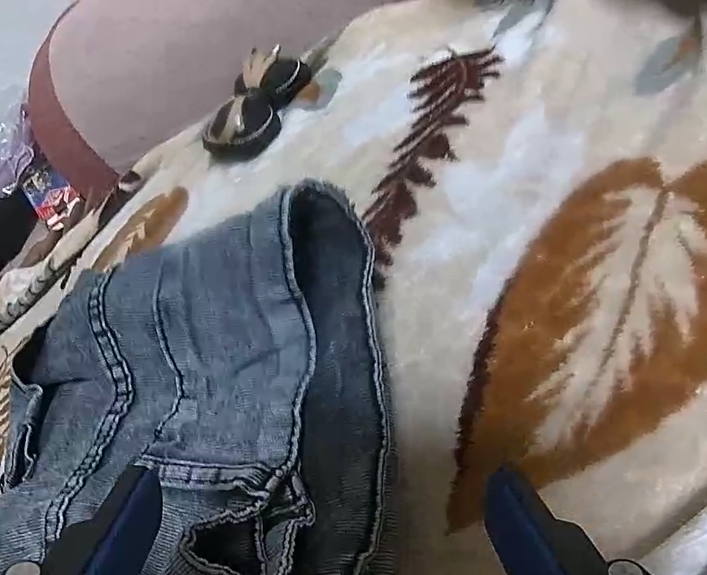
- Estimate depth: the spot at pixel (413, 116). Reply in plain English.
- In camera coordinates, the spot at pixel (413, 116) has a depth of 28.7 centimetres.
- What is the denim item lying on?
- It is lying on a soft, cream-coloured blanket.
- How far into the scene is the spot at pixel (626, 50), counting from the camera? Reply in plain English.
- The depth of the spot at pixel (626, 50) is 23.0 centimetres.
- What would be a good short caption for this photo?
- Denim garment on a soft blanket
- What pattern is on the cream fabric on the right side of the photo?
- It has large leaf shapes in orange-brown and dark red.
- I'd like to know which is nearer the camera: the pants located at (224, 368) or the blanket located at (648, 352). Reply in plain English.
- Out of the pants located at (224, 368) and the blanket located at (648, 352), closest to the camera is the blanket.
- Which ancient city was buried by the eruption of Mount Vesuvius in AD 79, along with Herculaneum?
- Pompeii
